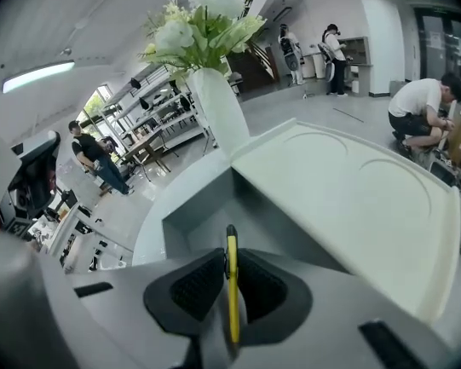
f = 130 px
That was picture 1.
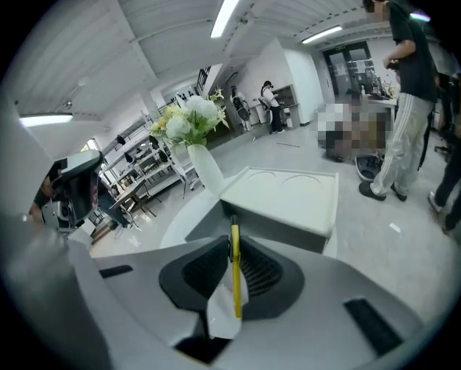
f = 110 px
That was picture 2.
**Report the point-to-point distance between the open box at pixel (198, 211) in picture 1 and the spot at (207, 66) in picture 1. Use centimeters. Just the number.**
24.5

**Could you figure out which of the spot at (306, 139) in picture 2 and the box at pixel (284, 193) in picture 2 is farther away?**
spot at (306, 139) in picture 2

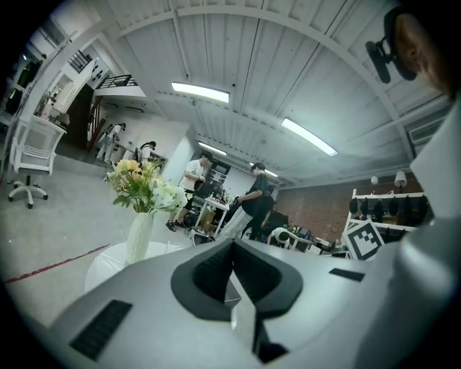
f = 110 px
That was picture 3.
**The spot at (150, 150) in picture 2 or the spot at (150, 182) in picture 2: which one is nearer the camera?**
spot at (150, 150) in picture 2

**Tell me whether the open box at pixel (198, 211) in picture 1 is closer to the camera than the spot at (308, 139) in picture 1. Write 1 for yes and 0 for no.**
0

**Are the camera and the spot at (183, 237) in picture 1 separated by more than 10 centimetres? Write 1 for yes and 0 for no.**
1

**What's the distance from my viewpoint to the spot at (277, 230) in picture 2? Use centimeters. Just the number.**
18.8

